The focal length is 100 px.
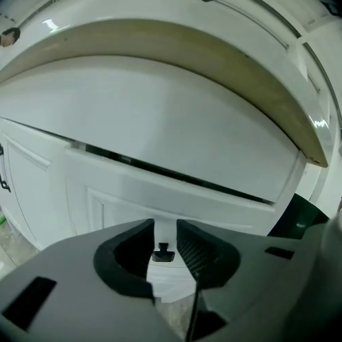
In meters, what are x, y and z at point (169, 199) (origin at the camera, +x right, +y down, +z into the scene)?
(-0.001, 0.033, 0.119)

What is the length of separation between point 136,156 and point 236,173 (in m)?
0.12

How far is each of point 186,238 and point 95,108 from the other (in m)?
0.17

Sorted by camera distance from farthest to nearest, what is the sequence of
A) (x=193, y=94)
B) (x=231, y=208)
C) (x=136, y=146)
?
1. (x=231, y=208)
2. (x=136, y=146)
3. (x=193, y=94)

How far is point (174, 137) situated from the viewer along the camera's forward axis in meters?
0.10

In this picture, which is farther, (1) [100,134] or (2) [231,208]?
(2) [231,208]

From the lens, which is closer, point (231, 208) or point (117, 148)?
point (117, 148)

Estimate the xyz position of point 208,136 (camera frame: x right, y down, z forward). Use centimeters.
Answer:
(3.7, -3.4, 9.7)

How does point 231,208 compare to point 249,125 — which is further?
point 231,208

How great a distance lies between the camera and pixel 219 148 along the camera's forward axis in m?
0.10

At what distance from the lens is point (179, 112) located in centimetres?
8.8

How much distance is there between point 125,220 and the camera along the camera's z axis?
0.12 m

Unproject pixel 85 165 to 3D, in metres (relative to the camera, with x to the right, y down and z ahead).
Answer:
(-0.105, -0.007, 0.104)

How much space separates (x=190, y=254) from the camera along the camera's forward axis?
0.08 metres

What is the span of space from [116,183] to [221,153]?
12.5cm

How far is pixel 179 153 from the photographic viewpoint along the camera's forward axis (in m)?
0.11

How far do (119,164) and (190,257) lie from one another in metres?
0.12

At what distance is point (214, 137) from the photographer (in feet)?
0.32

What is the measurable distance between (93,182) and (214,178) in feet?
0.48

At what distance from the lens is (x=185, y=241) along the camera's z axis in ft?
0.29

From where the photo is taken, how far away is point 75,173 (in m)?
0.10

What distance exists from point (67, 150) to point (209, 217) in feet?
0.69

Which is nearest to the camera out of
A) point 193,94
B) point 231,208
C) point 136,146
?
point 193,94
